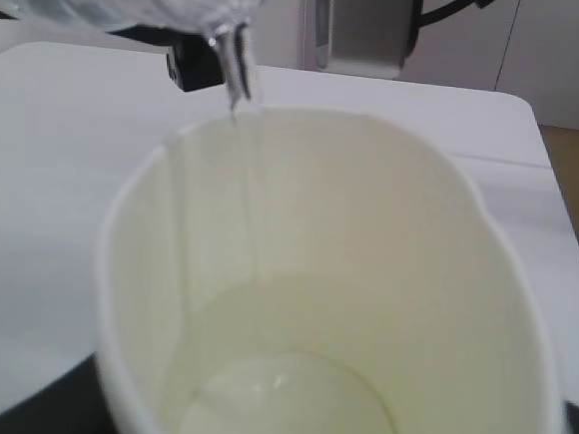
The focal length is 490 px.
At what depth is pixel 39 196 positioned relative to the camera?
1.071ft

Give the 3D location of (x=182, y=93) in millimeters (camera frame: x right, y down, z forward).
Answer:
(-102, -118, 462)

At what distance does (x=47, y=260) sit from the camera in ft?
0.911

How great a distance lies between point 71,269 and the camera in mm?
272

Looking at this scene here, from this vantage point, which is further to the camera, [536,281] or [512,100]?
[512,100]

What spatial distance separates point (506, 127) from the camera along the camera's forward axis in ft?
1.382

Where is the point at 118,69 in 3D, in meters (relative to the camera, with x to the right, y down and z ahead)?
(-0.179, -0.155, 0.508)

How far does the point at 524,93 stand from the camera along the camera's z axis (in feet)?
6.026

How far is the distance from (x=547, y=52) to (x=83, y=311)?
1.898m

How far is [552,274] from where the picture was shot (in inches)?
11.00

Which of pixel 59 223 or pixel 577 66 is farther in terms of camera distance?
pixel 577 66

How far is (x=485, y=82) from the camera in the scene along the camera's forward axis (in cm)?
184.7

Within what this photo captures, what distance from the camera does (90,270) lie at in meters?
0.272

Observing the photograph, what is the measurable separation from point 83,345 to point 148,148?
18.6 cm

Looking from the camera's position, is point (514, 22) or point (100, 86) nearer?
point (100, 86)

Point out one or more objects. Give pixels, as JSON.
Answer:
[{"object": "paper cup", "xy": [380, 276]}]

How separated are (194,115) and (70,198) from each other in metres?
0.141

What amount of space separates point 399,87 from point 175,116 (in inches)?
8.78
